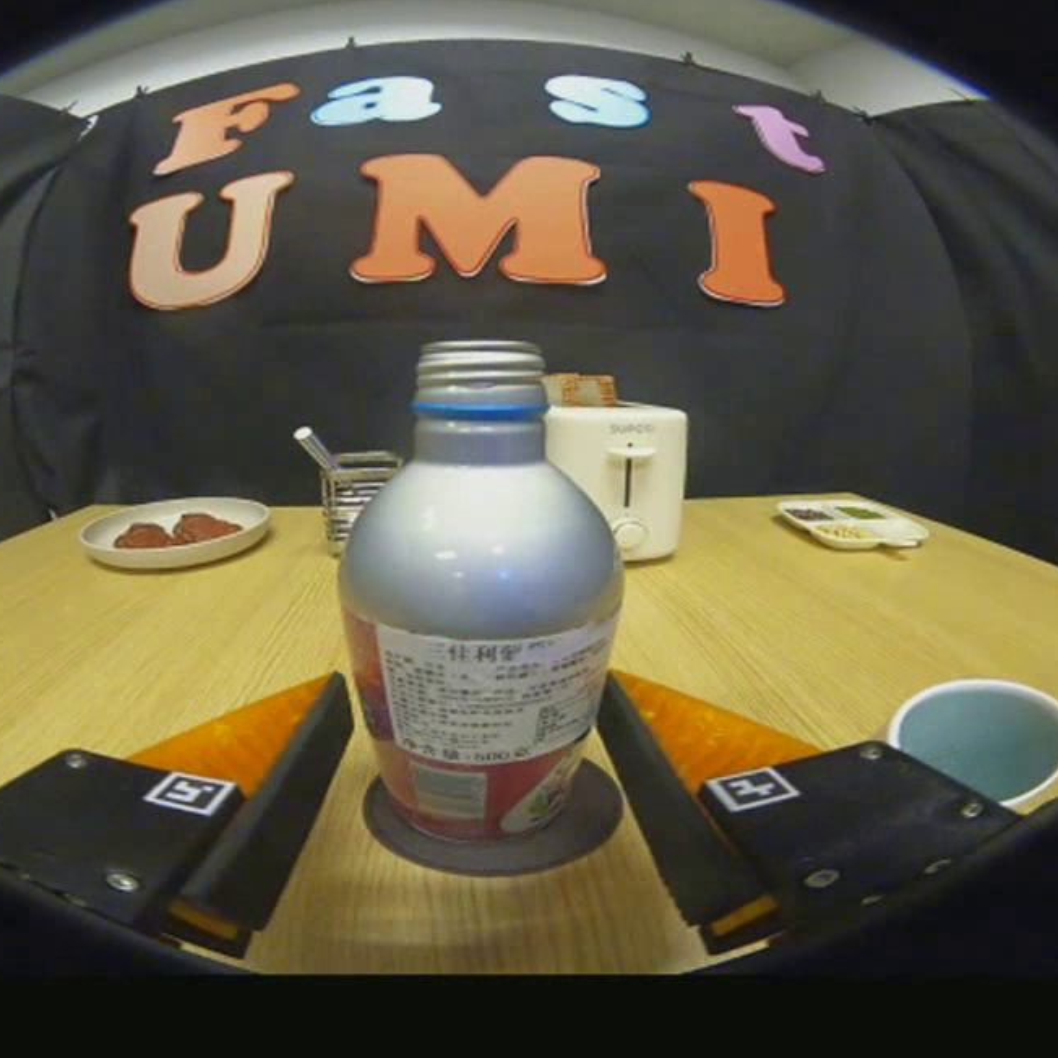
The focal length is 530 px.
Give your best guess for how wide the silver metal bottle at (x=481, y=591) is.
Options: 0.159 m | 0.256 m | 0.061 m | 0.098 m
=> 0.061 m
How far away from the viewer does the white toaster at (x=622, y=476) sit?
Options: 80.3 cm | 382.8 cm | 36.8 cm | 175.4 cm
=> 36.8 cm
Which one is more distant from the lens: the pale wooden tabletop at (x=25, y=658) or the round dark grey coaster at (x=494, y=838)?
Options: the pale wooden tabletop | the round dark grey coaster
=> the pale wooden tabletop
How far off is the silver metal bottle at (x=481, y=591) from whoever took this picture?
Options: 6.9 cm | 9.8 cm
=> 9.8 cm
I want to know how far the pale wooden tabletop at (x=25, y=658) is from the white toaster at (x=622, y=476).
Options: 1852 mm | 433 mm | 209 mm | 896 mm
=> 433 mm
